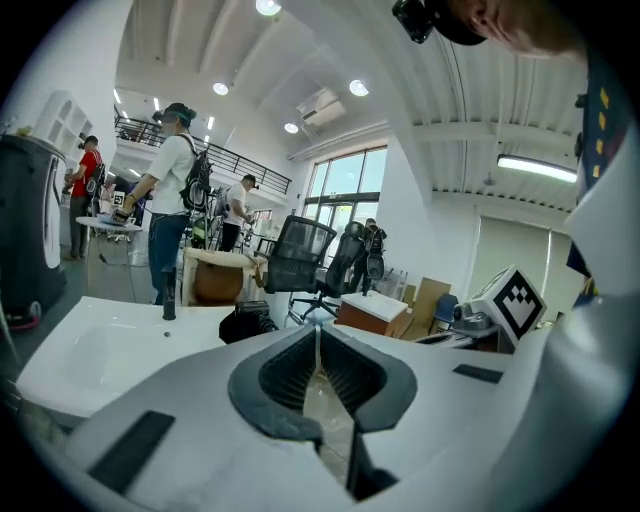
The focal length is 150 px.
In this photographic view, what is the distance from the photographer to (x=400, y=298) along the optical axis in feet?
9.953

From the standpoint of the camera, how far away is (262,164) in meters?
5.692

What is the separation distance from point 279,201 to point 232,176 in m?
2.242

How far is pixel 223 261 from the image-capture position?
563 mm

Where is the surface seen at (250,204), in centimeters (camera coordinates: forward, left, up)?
(652.3, 312.6, 223.9)

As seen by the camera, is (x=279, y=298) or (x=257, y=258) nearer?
(x=257, y=258)

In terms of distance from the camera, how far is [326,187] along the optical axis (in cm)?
556.1

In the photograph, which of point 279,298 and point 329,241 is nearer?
point 329,241

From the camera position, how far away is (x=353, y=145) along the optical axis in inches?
178.02

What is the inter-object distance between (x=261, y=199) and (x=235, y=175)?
1.484 m

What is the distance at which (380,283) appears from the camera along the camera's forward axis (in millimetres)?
3069

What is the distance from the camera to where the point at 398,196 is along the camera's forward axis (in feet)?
11.344

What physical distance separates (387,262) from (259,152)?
20.836 ft

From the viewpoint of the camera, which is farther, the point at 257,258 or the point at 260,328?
the point at 257,258

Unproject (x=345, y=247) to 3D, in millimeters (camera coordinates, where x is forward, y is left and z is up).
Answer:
(1555, -290, 52)

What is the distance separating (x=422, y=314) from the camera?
269.5cm

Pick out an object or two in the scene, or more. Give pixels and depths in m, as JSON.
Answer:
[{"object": "bag", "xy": [246, 323], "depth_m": 0.463}]

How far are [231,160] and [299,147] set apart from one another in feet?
10.304
